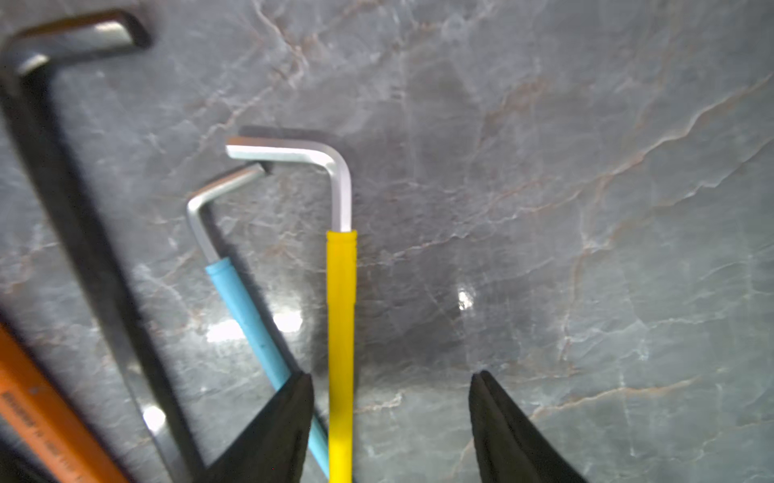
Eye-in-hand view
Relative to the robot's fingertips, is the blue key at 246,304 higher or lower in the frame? higher
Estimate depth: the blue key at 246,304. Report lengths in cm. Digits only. 9.3
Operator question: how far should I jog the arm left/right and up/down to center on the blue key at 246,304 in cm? 4.9 left / 2.6 up
